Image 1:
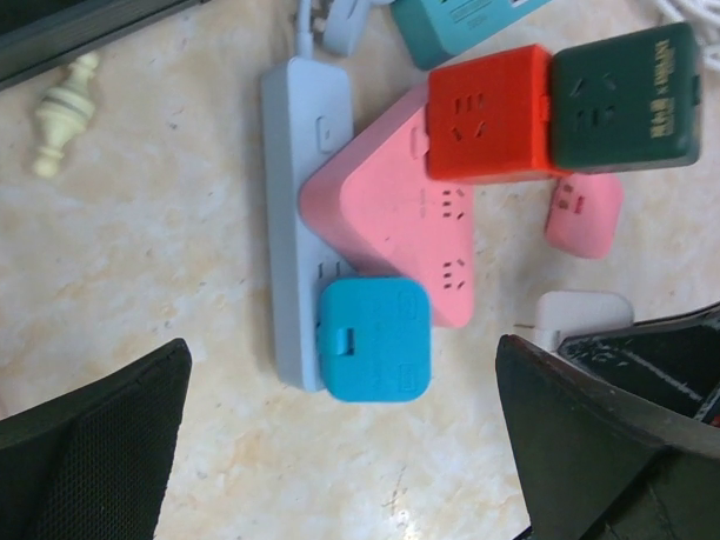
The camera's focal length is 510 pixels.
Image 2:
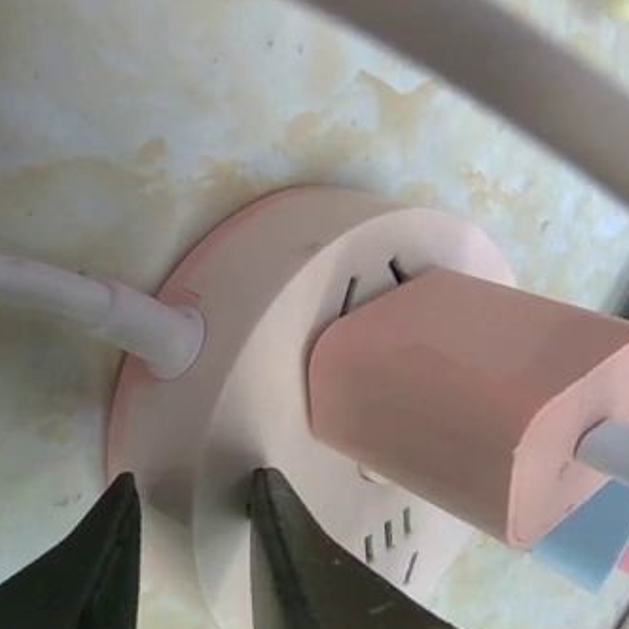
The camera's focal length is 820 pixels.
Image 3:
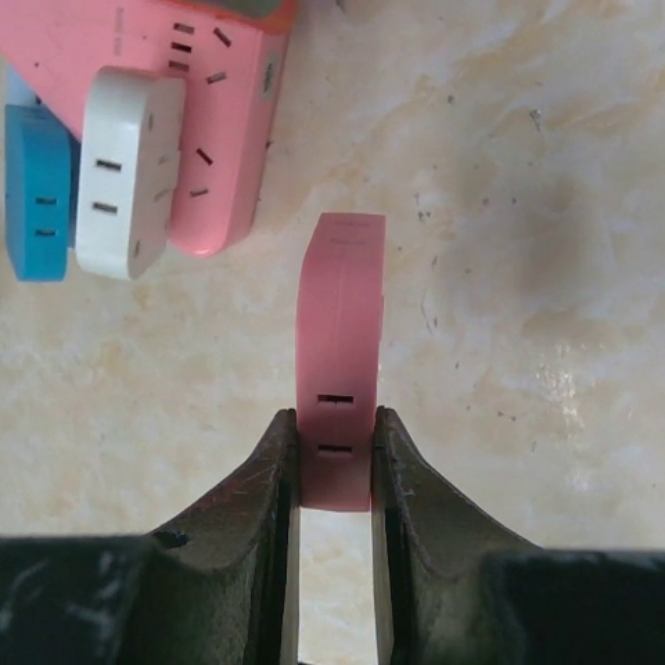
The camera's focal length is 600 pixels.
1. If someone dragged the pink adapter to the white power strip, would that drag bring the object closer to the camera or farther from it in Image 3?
farther
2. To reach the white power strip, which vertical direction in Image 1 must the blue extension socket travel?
up
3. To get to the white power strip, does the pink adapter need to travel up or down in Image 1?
up
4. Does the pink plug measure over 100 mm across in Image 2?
no
